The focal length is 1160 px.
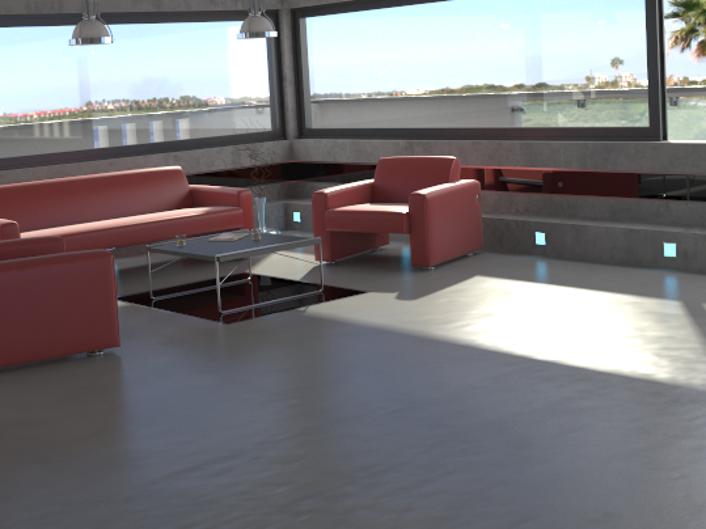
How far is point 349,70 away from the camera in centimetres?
1263

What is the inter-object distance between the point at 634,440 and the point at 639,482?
0.53m

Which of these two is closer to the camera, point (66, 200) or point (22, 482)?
point (22, 482)

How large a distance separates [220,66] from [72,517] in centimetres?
860

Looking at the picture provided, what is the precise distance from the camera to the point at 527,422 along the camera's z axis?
5.70 m

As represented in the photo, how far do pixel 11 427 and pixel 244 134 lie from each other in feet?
24.1

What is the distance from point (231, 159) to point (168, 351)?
5532 mm

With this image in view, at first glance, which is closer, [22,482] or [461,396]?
[22,482]

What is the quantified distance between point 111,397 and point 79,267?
114cm

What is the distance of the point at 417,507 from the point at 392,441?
82cm

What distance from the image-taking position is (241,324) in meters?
8.16

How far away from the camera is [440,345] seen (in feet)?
23.9

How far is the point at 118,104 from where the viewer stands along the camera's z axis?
11.8 m

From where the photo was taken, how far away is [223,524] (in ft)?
15.0

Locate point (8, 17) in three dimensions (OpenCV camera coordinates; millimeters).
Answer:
(-3310, -2369, 10822)

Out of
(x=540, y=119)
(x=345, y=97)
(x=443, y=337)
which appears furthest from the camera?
(x=345, y=97)

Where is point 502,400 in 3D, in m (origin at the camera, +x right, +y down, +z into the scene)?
(0.75, 0.68, 6.08)

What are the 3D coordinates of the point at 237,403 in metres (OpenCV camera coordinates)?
(-0.61, 0.74, 6.20)

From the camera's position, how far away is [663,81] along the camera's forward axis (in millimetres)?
9887

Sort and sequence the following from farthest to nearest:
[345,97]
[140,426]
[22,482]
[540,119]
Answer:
[345,97] > [540,119] > [140,426] > [22,482]

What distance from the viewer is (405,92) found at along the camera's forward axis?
12067 millimetres

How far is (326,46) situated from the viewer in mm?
12839
